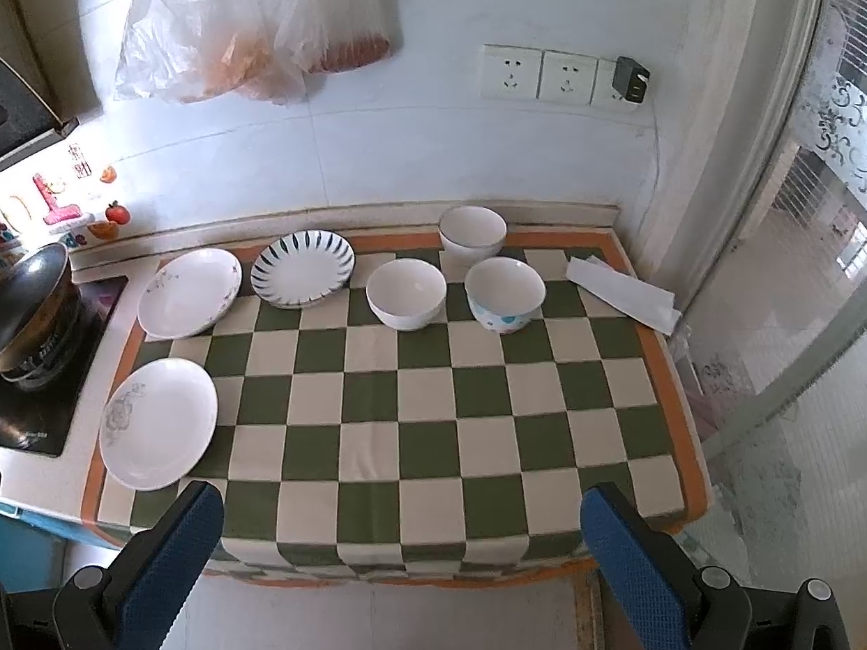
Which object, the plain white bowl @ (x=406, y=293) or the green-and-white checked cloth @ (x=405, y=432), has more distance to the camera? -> plain white bowl
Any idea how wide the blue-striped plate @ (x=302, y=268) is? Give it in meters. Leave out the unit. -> 0.177
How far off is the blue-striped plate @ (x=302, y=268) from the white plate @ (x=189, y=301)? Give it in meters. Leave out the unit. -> 0.211
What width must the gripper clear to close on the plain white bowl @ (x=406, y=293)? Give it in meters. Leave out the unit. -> 0.114
